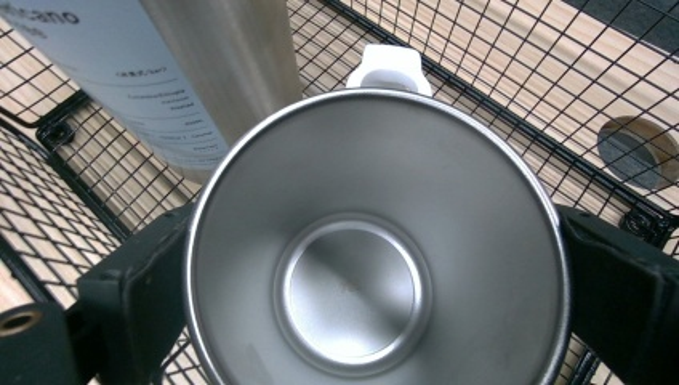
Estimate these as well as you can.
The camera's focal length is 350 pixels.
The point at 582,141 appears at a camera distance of two hundred fourteen millimetres.
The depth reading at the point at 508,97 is two hundred nineteen millimetres.
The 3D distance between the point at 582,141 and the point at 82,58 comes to two hundred fifty-two millimetres.
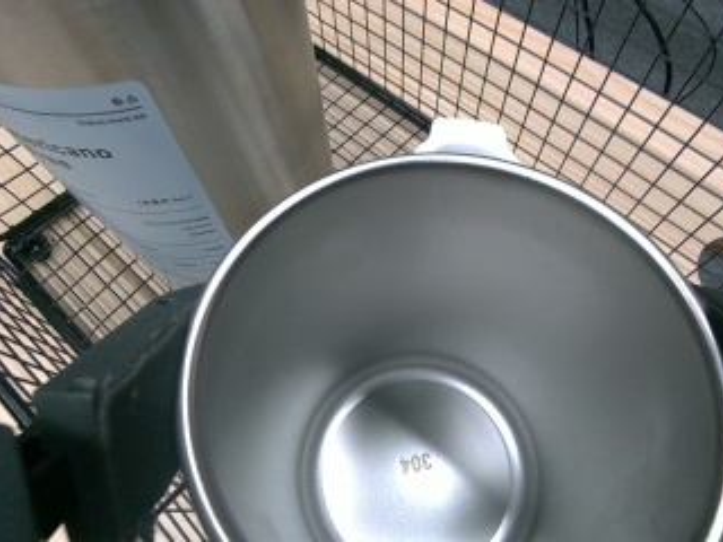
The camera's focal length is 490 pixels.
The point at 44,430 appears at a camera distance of fifty-eight millimetres.
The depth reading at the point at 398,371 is one hundred seventeen millimetres.
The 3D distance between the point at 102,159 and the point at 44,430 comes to eighty-two millimetres.
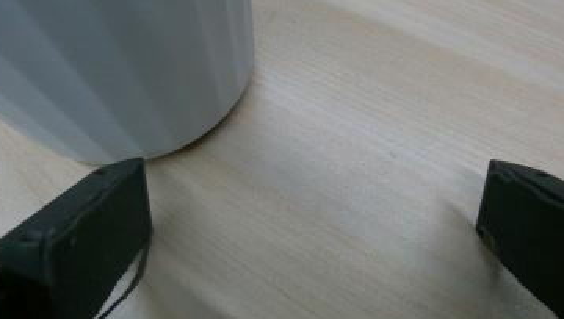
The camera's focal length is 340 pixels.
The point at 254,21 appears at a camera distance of one hundred thirty-five millimetres.
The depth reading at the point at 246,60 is one hundred six millimetres.
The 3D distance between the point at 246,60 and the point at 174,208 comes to fifty-one millimetres.
